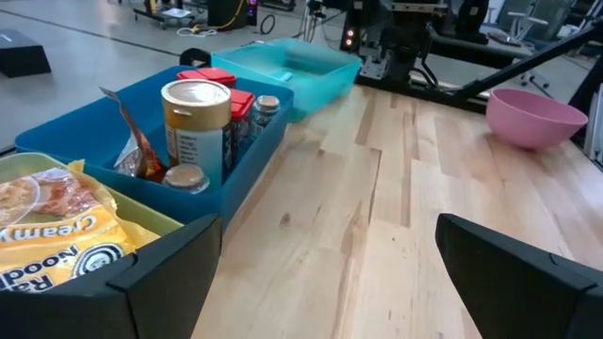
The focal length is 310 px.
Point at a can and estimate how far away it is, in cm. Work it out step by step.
Location: (195, 97)
Edges: (166, 137), (232, 133)
Span in the image = √((232 - 166)² + (137 - 133)²) = 66 px
Real span ≈ 5.8 cm
Depth = focal length × real span / span in the image = 310 × 5.8 / 66 = 27.2 cm
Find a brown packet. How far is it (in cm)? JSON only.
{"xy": [138, 164], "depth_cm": 23.6}
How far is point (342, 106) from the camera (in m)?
0.577
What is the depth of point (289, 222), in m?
0.312
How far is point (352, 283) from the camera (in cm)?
26.3
